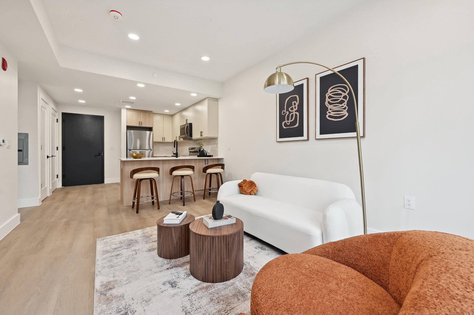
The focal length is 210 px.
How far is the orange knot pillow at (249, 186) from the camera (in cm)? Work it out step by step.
Edge pixels: (239, 188), (258, 188)
Physical size ~ 28.6 cm
Size in the image = 258 - 239 = 19 px
Depth = focal length * physical size / size in the image = 210 * 28.6 / 19 = 316.1 cm
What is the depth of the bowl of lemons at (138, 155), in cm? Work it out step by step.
Edge pixels: (129, 155), (145, 155)
Physical size ~ 30.6 cm
Size in the image = 145 - 129 = 16 px
Depth = focal length * physical size / size in the image = 210 * 30.6 / 16 = 401.6 cm
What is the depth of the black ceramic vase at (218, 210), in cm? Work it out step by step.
Edge pixels: (218, 200), (217, 219)
Physical size ~ 17.1 cm
Size in the image = sqrt((218 - 217)**2 + (219 - 200)**2) = 19 px
Depth = focal length * physical size / size in the image = 210 * 17.1 / 19 = 189.0 cm
